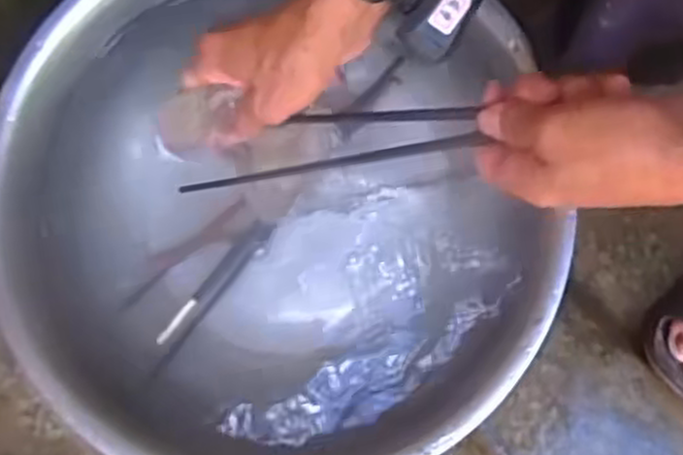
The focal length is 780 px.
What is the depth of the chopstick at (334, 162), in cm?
47.8
